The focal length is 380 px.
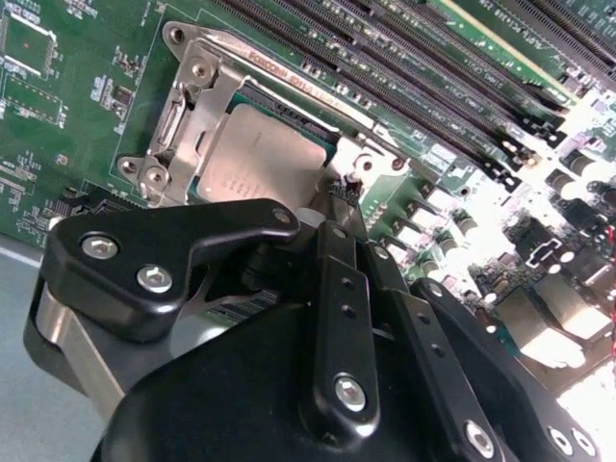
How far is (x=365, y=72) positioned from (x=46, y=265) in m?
0.113

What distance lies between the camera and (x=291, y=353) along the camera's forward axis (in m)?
0.075

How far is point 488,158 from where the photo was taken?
14.8 cm

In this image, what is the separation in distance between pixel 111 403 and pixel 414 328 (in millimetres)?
63

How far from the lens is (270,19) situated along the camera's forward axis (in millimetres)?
126

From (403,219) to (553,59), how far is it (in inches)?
3.11

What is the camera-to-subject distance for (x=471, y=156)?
14.7cm

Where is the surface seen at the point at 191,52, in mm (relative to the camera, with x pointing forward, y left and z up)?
(129, 40, 60)

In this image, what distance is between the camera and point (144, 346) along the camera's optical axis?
0.070 m

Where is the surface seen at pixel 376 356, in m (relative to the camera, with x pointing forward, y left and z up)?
(0.084, -0.015, -0.028)

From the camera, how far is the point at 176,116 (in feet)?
0.455

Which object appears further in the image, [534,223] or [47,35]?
[534,223]

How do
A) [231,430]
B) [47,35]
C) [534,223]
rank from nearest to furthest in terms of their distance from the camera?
1. [231,430]
2. [47,35]
3. [534,223]

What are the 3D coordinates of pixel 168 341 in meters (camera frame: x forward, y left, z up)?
(0.074, 0.027, -0.022)

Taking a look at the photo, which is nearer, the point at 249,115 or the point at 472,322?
the point at 472,322

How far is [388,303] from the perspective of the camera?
10.0 centimetres

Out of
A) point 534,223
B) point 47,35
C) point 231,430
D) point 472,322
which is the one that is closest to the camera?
point 231,430

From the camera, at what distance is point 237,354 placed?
0.069 metres

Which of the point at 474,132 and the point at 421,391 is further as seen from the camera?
the point at 474,132

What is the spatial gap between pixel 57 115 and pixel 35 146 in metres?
0.019

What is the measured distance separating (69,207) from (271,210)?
0.087m

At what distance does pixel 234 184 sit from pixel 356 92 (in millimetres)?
58

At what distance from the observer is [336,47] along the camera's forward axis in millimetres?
130
